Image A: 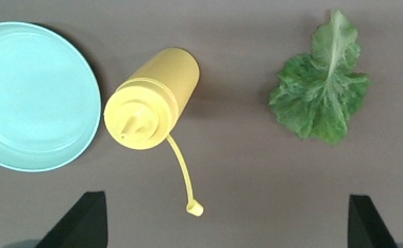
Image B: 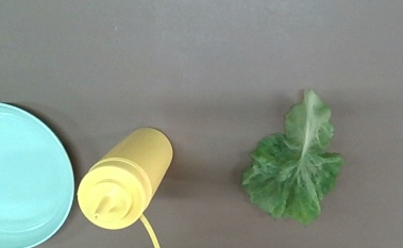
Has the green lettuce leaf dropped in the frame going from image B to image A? no
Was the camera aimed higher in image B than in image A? yes
